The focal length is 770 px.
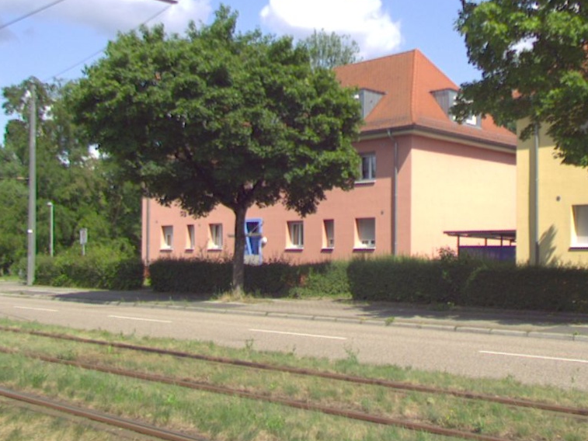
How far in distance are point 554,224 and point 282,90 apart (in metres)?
9.94

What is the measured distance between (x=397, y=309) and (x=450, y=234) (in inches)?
333

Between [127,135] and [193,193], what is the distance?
3187 millimetres

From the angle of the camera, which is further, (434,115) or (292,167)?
(434,115)

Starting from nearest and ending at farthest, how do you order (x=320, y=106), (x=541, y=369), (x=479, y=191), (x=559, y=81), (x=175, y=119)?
1. (x=541, y=369)
2. (x=559, y=81)
3. (x=320, y=106)
4. (x=175, y=119)
5. (x=479, y=191)

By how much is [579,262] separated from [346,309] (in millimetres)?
7636

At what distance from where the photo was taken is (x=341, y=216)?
35092mm

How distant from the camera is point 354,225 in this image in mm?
34557

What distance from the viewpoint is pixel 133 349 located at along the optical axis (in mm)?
11817

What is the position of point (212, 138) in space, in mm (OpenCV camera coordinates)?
(-2570, -2546, 25200)

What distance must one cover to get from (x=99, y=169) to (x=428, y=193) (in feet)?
127

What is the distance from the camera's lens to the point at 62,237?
212ft

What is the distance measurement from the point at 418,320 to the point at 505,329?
3.37 meters

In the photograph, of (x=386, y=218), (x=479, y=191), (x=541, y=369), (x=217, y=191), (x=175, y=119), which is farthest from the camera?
(x=479, y=191)

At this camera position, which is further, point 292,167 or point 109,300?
point 109,300

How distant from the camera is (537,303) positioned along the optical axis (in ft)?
69.4

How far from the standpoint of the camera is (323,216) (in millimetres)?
35992

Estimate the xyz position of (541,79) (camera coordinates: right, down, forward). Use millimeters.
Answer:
(5610, -3090, 17213)

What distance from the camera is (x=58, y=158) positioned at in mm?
74105

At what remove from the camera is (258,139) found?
91.0 ft

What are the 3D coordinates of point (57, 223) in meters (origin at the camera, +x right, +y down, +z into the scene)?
(-19.10, 0.32, 64.73)

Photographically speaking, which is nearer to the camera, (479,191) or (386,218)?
(386,218)

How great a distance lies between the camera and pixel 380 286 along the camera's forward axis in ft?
82.5
